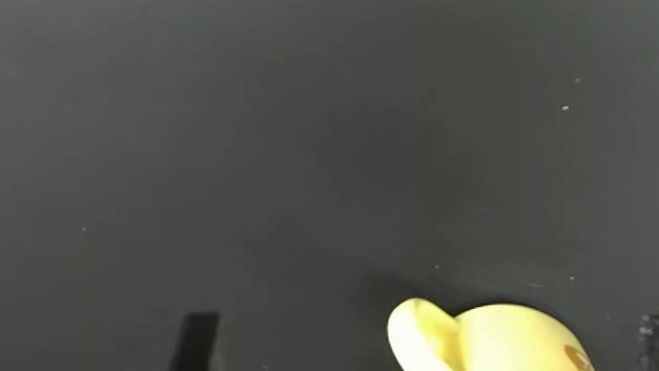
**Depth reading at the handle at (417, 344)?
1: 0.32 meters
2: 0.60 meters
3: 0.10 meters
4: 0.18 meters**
1

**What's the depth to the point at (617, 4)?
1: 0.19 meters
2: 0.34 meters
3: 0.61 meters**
2

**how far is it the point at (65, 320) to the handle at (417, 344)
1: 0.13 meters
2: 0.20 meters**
2

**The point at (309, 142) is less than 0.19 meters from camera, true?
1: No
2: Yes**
1

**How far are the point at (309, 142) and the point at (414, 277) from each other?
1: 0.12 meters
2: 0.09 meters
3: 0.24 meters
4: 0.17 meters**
2

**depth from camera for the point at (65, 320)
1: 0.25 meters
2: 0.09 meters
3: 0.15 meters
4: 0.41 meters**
4

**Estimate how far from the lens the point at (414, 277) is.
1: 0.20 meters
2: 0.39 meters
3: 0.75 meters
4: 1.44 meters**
2

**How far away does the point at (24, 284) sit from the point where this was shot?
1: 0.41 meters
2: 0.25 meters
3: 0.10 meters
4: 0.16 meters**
1

